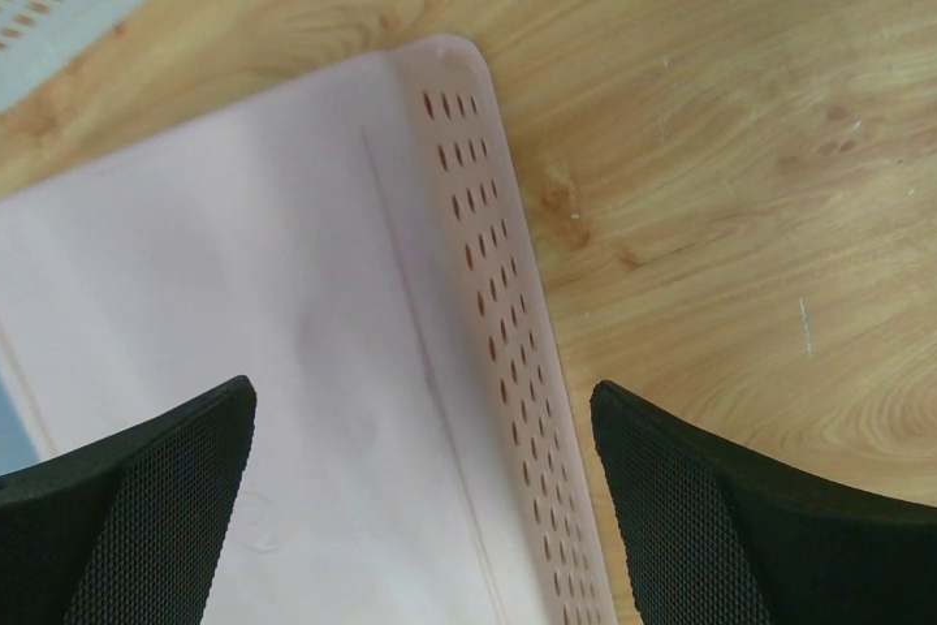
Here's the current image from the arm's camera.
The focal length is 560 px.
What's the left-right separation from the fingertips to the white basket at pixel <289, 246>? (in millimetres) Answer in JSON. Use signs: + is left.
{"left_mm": 34}
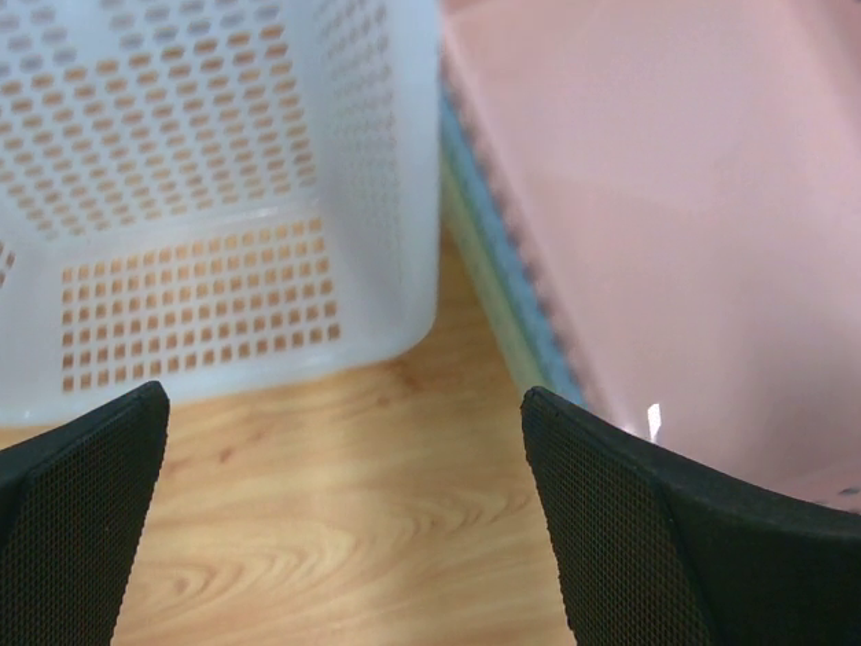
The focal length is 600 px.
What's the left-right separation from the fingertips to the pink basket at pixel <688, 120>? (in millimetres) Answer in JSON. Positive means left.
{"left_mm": -164}
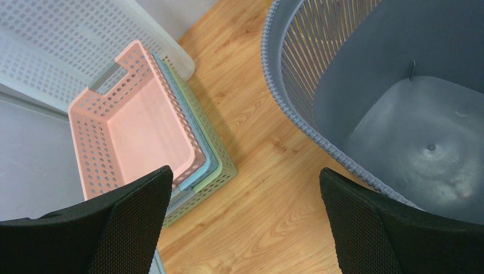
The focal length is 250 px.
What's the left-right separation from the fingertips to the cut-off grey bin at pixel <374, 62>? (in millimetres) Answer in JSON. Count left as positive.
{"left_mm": -159}
